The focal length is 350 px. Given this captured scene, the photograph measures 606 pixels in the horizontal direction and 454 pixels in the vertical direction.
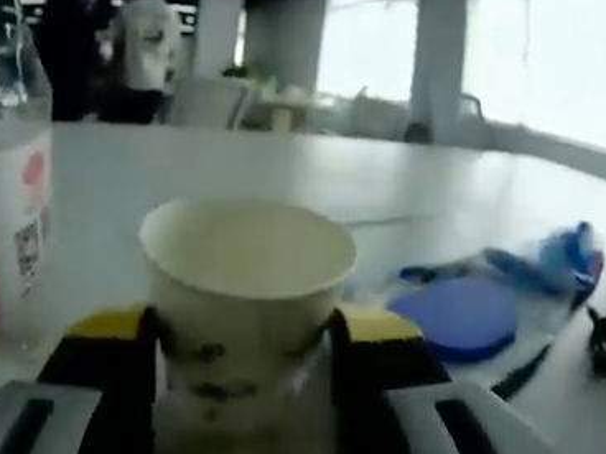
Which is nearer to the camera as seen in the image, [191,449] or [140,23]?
[191,449]

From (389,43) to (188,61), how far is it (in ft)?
10.887

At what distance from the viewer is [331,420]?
12.8 cm

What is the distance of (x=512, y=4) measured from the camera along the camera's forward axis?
1.916 meters

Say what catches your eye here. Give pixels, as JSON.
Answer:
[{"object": "blue packet", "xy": [564, 257]}, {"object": "cream paper cup", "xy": [247, 285]}]

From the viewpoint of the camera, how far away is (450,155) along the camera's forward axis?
105.1 centimetres

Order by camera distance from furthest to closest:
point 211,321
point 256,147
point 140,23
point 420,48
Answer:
point 420,48
point 140,23
point 256,147
point 211,321

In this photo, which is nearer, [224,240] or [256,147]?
[224,240]

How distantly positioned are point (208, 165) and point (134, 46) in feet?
6.814

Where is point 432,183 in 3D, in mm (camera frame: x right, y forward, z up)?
(235, 599, 70)

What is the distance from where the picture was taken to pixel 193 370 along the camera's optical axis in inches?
3.89

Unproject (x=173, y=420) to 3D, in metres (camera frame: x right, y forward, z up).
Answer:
(-0.044, 0.113, -0.077)

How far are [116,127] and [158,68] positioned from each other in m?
1.780

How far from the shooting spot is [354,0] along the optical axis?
11.570 ft

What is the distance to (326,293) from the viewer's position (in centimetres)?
9.7

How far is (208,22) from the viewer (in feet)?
15.448

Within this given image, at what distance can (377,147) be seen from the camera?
94.7 centimetres

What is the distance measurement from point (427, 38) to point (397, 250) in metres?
3.175
